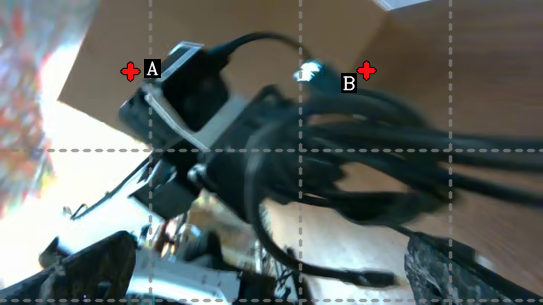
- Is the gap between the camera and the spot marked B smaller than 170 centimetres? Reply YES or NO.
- YES
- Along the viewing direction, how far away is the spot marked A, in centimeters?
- approx. 86.4 centimetres
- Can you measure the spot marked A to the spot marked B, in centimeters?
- approx. 73.9 centimetres
